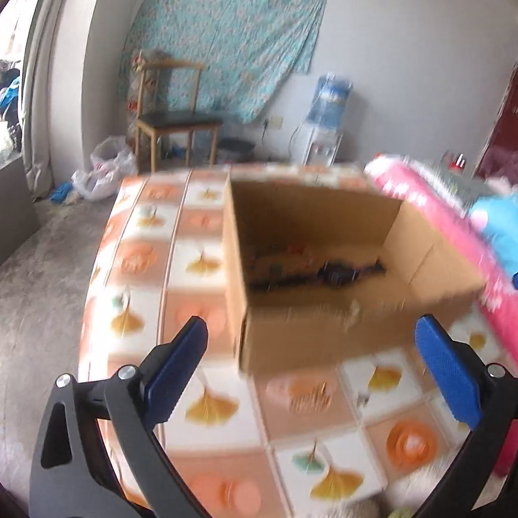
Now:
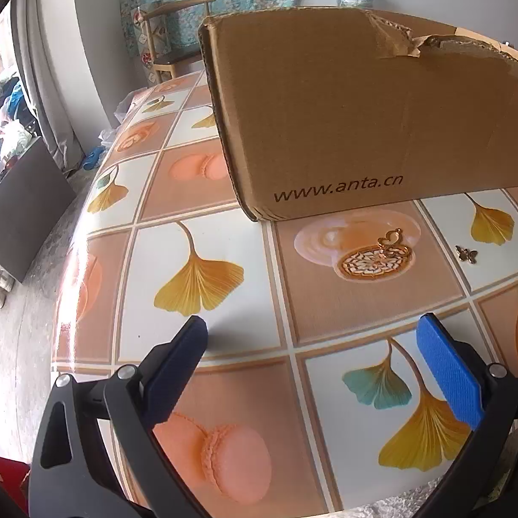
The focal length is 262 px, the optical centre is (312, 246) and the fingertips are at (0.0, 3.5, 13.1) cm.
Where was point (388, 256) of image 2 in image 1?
[316, 401]
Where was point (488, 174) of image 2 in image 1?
[394, 337]
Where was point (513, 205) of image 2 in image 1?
[406, 360]
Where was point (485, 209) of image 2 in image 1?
[380, 371]
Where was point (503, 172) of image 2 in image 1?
[406, 334]
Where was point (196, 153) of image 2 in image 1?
[194, 304]
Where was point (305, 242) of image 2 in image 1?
[272, 390]
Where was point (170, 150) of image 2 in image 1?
[172, 294]
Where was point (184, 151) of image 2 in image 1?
[184, 299]
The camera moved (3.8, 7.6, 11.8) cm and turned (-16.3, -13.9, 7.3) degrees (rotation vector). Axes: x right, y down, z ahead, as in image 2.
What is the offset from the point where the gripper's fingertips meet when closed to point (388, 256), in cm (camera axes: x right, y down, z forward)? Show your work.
Match in image 1: (316, 401)
Lens distortion: too large to triangulate
Depth ≈ 13.8 cm
Right of the camera = (x - centre x) × depth / focal length = (388 - 312) × 13.8 / 262 = 4.0 cm
Down from the camera = (y - centre y) × depth / focal length = (256 - 246) × 13.8 / 262 = 0.5 cm
Offset = (right, down, depth) - fingertips = (4.0, 0.5, 13.8) - (0.0, 3.5, 13.1) = (4.0, -3.0, 0.7) cm
Between the fingers? no
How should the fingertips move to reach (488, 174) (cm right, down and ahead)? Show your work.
Match in image 1: (394, 337)
Lens distortion: too large to triangulate
Depth ≈ 15.7 cm
Right of the camera ≈ 13.1 cm
Down from the camera ≈ -5.4 cm
Offset = (right, down, depth) - fingertips = (13.1, -5.4, 15.7) - (0.0, 3.5, 13.1) = (13.1, -8.9, 2.6) cm
Between the fingers? no
